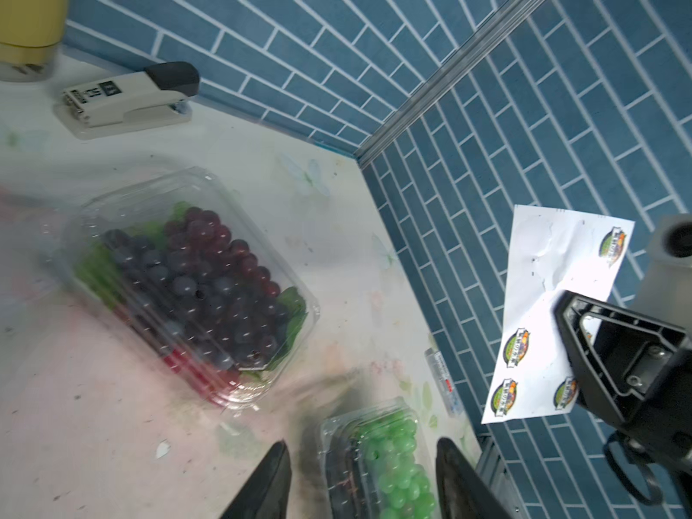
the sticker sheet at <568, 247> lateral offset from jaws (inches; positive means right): +4
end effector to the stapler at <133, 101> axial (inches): 12
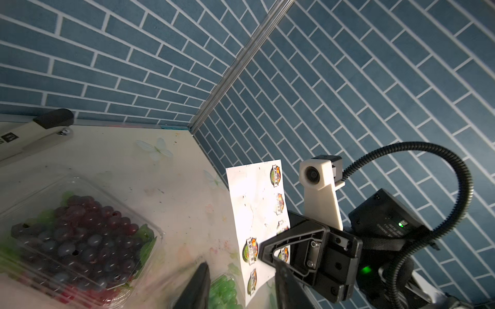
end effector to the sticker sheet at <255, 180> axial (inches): 4
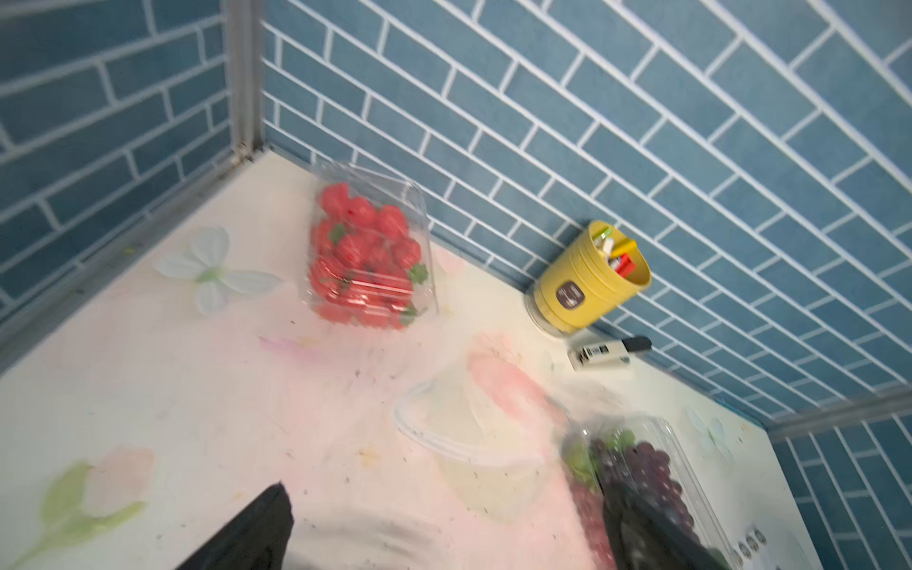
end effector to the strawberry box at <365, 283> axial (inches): 10
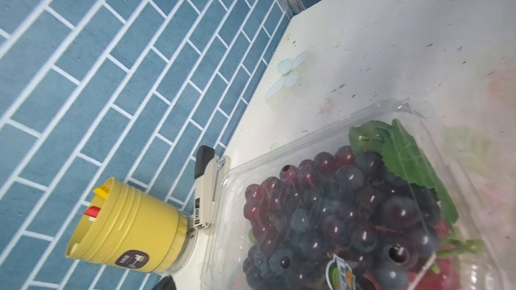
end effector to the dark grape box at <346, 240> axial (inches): 1
